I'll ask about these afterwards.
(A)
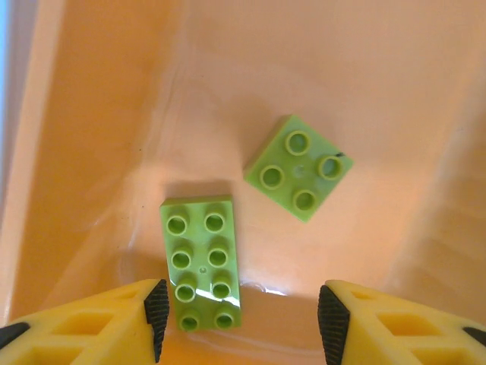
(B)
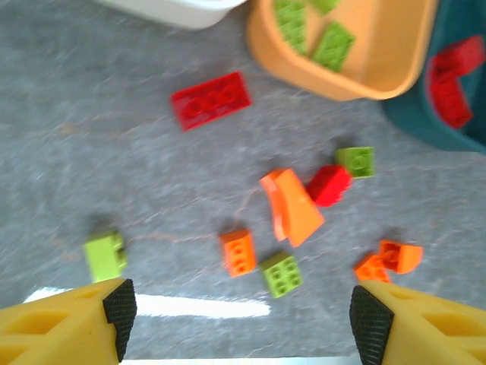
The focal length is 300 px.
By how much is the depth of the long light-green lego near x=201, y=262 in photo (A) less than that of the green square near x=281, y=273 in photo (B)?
14.7 centimeters
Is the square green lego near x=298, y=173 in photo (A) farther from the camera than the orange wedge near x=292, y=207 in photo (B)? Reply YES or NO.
NO
